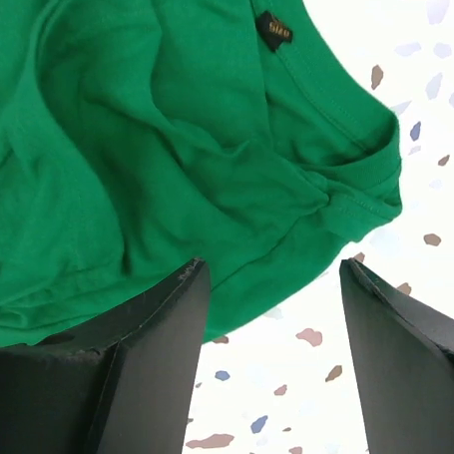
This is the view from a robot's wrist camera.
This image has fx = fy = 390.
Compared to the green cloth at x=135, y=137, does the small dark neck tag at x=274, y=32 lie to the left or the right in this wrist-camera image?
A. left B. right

B

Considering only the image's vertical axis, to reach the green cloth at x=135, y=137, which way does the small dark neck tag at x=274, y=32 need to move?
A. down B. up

A

